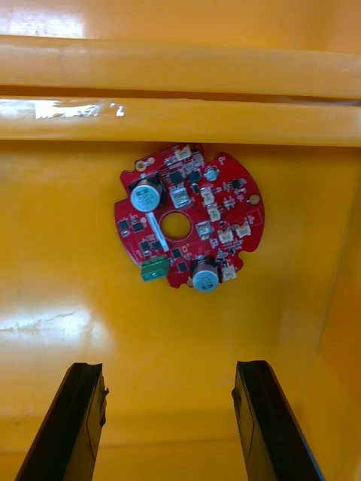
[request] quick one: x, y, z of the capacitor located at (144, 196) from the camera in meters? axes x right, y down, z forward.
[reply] (-0.016, -0.020, 0.162)
